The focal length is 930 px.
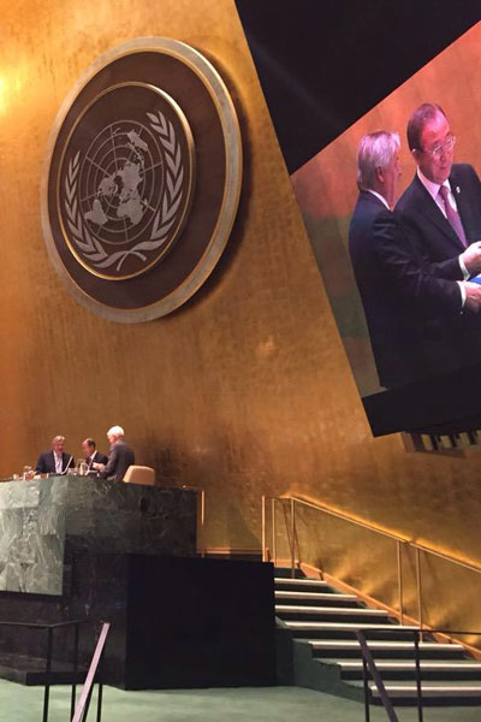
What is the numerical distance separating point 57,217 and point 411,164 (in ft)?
21.1

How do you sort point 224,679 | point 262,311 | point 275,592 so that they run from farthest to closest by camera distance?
point 262,311 → point 275,592 → point 224,679

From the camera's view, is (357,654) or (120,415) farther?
(120,415)

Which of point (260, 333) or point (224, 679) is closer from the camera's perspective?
point (224, 679)

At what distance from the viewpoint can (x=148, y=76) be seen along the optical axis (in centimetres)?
1208

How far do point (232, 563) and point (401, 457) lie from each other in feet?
7.94

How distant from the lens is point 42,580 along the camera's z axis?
8.18 meters

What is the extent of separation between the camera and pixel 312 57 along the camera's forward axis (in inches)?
348

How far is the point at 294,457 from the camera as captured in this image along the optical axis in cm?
1056

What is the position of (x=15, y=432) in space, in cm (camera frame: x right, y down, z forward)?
(-330, 105, 1363)

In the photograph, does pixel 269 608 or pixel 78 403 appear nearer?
pixel 269 608

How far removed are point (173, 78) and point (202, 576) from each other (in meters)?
6.66

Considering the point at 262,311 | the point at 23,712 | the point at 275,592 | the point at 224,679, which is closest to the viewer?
the point at 23,712

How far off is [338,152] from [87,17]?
586 cm

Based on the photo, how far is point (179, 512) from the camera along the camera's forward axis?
29.7 ft

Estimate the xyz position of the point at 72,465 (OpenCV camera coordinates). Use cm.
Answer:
(-203, 126, 1129)

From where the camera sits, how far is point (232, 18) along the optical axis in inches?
440

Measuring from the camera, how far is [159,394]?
11922 millimetres

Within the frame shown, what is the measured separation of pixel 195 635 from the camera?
7707mm

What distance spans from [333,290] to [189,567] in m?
3.14

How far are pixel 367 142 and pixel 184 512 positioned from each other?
3915 millimetres

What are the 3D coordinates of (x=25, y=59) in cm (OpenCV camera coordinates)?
(-318, -447, 1381)

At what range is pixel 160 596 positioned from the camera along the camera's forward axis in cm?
762
